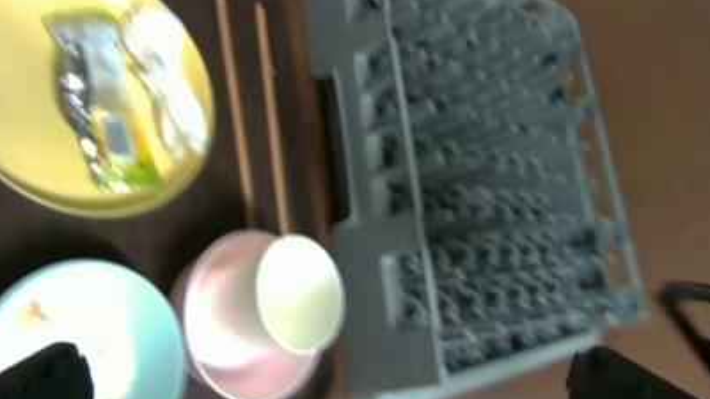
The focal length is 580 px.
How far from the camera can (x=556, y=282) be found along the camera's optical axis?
0.798 meters

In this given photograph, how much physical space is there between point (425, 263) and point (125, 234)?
9.17 inches

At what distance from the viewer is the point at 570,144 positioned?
0.862 meters

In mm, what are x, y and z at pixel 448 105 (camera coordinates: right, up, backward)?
(111, 113, -695)

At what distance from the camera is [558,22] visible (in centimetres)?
86.9

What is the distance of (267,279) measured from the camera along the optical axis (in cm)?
38.0

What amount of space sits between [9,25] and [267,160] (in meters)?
0.218

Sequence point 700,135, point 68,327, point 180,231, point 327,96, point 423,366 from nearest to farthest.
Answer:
point 68,327 < point 180,231 < point 423,366 < point 327,96 < point 700,135

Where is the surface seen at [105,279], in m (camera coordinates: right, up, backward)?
(-0.151, -0.048, -0.342)

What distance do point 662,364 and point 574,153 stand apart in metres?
0.372

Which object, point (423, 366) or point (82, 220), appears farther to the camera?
point (423, 366)

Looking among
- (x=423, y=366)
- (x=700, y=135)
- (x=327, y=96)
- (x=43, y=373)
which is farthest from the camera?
(x=700, y=135)

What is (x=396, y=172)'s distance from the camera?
0.508 m

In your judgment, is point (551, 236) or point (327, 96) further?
point (551, 236)

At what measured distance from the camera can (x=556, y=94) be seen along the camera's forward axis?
86.9 cm

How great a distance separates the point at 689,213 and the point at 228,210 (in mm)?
761

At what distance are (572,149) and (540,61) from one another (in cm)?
14.0

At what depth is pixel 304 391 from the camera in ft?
1.554

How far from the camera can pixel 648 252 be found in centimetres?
94.6

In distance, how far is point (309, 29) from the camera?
578 millimetres

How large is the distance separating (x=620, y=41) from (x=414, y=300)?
71.0cm

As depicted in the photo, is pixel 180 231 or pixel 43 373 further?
pixel 180 231

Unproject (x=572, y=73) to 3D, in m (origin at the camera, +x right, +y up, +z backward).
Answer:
(0.315, 0.184, -0.844)
